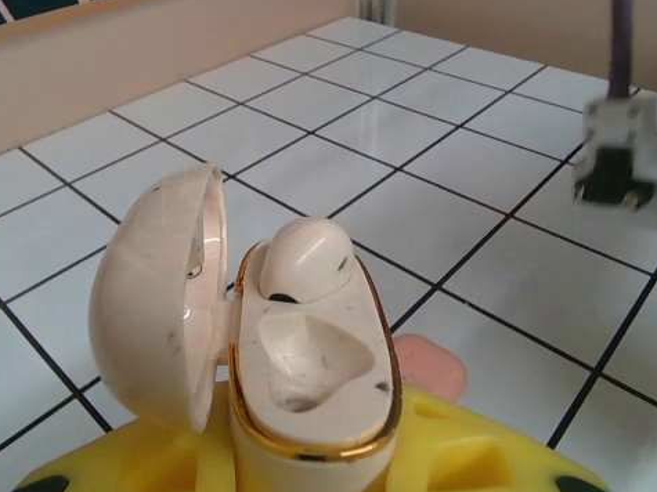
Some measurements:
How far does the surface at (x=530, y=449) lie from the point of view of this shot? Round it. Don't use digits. Three inches.
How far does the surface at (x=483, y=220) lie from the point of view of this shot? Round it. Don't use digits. Sixteen inches.
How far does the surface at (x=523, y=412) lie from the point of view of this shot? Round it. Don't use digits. Eleven inches.
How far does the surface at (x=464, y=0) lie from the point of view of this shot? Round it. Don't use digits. Twenty-nine inches.
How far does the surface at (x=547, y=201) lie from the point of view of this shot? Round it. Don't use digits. Seventeen inches.
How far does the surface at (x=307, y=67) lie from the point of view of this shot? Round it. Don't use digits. Twenty-five inches.
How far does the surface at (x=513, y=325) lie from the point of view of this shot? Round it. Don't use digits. Thirteen inches.
